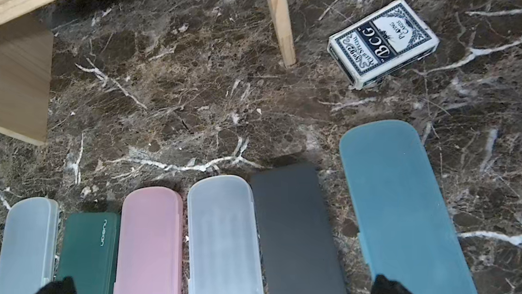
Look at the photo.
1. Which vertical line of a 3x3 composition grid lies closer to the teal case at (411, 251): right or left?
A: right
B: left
A
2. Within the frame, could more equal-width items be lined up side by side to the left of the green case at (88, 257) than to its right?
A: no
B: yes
A
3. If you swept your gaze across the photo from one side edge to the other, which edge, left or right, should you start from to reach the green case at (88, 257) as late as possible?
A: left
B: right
B
